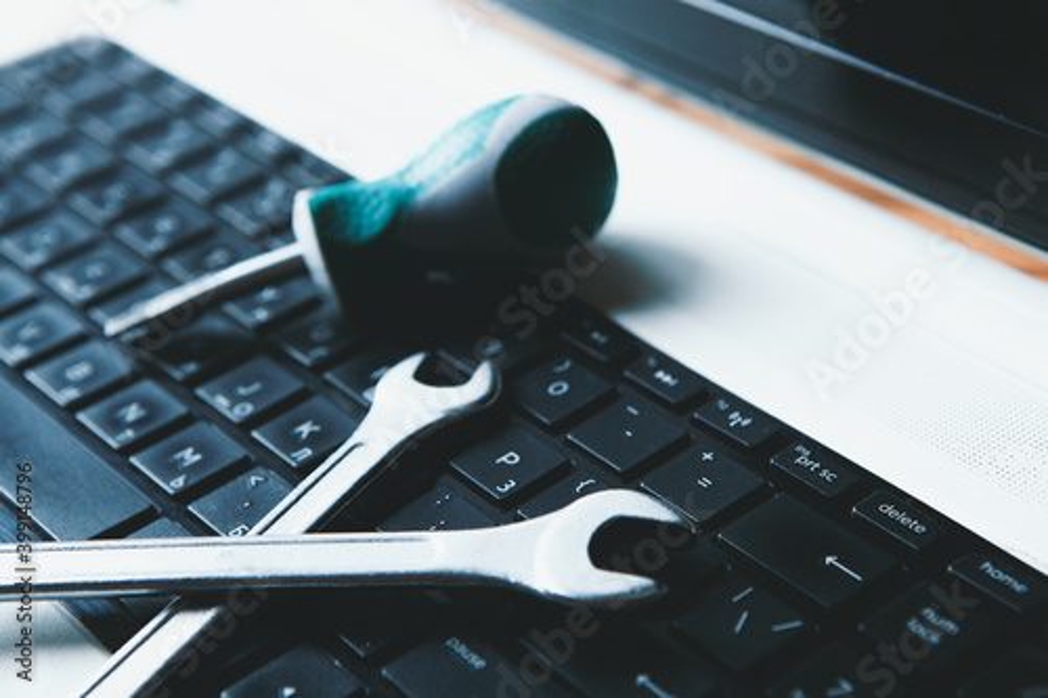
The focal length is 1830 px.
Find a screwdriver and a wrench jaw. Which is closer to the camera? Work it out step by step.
Screwdriver: at (437, 208), depth ~ 38.8 cm
Wrench jaw: at (575, 556), depth ~ 31.2 cm
Compare the depths: 31.2 < 38.8
Closer: wrench jaw
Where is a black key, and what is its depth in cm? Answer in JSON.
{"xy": [808, 552], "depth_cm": 32.1}
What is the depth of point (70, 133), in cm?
47.4
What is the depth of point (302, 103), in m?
0.48
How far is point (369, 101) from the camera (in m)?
0.48
